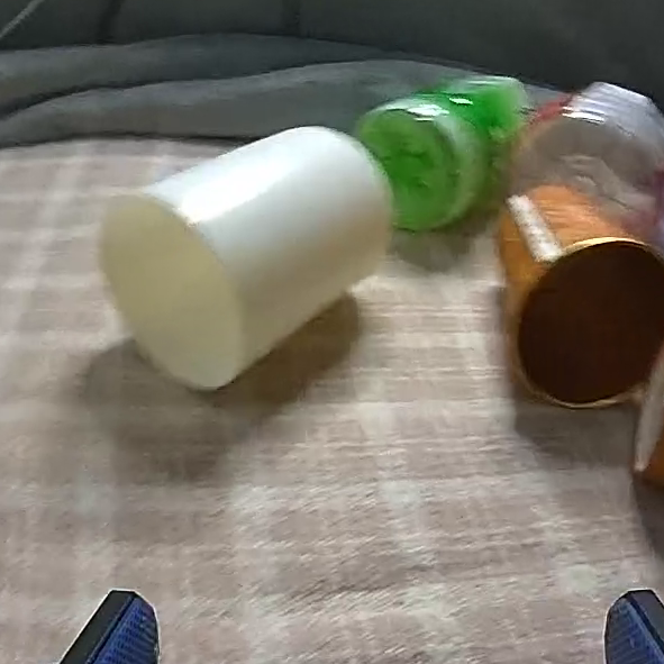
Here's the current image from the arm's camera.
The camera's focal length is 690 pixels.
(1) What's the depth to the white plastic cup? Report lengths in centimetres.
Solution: 19.9
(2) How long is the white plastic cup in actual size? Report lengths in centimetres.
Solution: 11.1
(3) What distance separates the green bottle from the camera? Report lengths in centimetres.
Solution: 30.2
